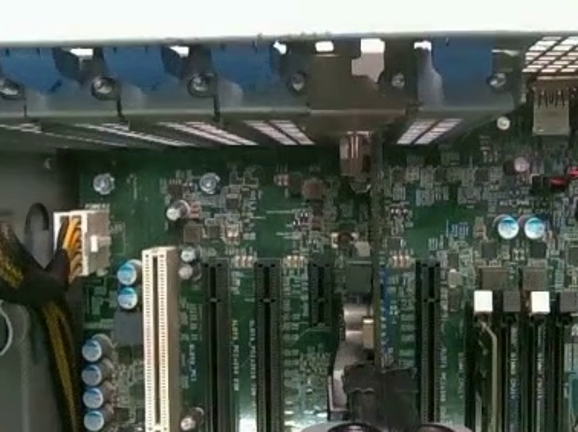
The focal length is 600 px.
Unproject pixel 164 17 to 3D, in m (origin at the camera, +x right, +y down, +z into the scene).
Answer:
(-0.017, -0.027, 0.084)

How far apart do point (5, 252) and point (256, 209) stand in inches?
3.53

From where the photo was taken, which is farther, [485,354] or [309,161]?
[309,161]

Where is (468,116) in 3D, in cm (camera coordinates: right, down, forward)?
(4.1, -2.3, 13.3)

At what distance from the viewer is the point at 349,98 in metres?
0.124

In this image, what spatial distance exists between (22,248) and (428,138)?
12.9cm

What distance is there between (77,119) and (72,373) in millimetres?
134

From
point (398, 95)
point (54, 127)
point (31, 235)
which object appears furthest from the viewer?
point (31, 235)

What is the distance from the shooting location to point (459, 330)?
0.227 metres

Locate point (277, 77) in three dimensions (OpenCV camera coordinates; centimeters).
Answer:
(-0.2, -2.7, 11.7)

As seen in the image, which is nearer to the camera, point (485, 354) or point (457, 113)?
point (457, 113)

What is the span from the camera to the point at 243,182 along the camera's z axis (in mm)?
236

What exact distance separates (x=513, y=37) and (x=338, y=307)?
163mm

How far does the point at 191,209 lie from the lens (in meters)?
0.238

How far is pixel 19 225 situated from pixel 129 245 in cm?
4.1

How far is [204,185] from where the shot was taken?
0.236 meters

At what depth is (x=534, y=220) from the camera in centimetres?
21.4

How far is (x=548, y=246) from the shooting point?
0.728ft

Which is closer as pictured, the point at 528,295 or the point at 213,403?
the point at 528,295

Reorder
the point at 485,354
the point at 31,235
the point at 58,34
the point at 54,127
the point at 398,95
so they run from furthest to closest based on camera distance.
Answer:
the point at 31,235
the point at 485,354
the point at 54,127
the point at 398,95
the point at 58,34

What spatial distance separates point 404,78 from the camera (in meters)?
0.120

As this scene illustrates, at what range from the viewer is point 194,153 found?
23.8cm
